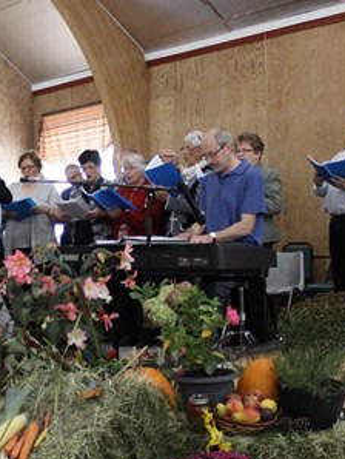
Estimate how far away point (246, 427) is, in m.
2.754
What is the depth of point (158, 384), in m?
2.832
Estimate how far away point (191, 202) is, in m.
4.238
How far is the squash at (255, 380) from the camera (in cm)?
301.2
